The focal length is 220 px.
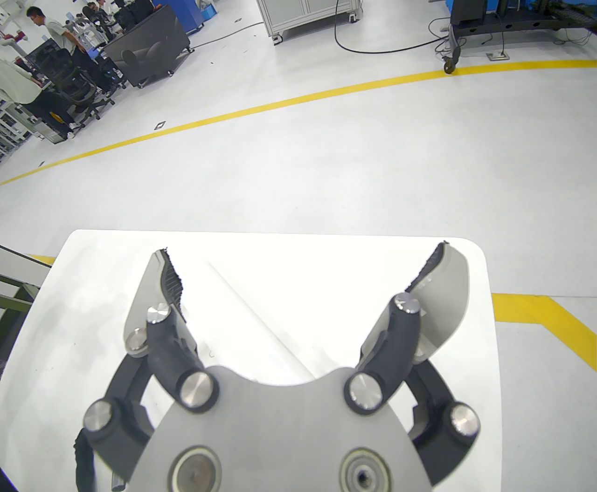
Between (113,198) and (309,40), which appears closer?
(113,198)

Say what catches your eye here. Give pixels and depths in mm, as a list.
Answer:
- white desk (85, 298): 509 mm

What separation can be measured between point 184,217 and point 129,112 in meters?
2.49

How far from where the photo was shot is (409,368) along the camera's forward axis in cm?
6.7

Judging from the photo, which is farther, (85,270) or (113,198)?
(113,198)

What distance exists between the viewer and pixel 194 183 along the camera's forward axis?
1641 millimetres

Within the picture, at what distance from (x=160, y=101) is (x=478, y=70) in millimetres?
3263

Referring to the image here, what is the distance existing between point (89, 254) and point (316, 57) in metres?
2.54

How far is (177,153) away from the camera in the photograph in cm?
192.3

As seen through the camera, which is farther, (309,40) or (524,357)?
(309,40)

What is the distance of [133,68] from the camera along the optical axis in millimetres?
2776

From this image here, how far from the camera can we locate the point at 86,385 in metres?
0.40

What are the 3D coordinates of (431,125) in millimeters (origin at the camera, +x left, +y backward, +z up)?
(-844, -1255, 681)

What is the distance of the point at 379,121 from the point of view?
4.582ft

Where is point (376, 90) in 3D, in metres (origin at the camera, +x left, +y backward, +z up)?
(-0.644, -1.575, 1.106)

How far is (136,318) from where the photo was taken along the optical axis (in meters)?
0.08

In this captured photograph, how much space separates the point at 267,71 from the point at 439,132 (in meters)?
1.90

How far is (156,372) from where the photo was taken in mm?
64
